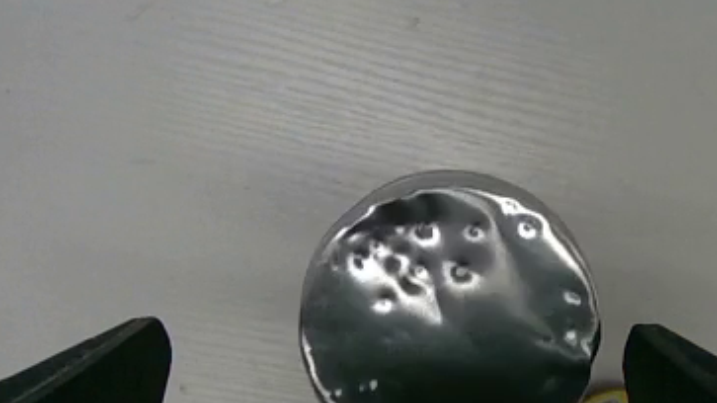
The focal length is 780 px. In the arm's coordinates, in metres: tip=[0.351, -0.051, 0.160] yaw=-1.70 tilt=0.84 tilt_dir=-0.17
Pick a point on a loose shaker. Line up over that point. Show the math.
Loose shaker: at (451, 321)
Where the gripper would land: (394, 337)
Offset right in the picture ≈ 0.010 m
Offset up in the picture ≈ 0.005 m
Picture right, in the arm's axes = (cos(yaw), sin(yaw)) = (cos(-1.70), sin(-1.70)) = (-0.129, -0.992)
Picture up, in the arm's axes = (-sin(yaw), cos(yaw)) = (0.992, -0.129)
Move = offset right × picture right + offset up × picture up = 0.010 × (-0.129, -0.992) + 0.005 × (0.992, -0.129) = (0.004, -0.011) m
Goal = tip + move = (0.351, -0.051) + (0.004, -0.011) = (0.355, -0.062) m
Length of the move = √(0.004² + (-0.011)²) = 0.012 m
Lined up to begin with (within 0.02 m)? 0.012 < 0.02, so yes
